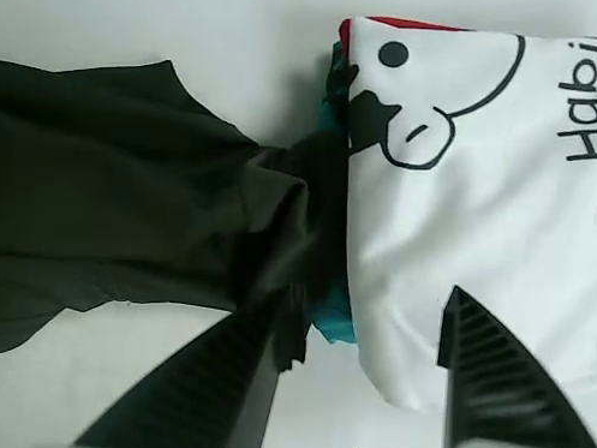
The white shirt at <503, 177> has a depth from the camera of 19.2 centimetres.
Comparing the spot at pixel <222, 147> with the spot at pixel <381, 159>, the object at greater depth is the spot at pixel <222, 147>.
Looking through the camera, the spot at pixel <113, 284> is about 24.9 centimetres away.
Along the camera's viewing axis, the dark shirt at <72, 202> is 24.1 centimetres out.
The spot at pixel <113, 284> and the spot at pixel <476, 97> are 17.4 centimetres apart.
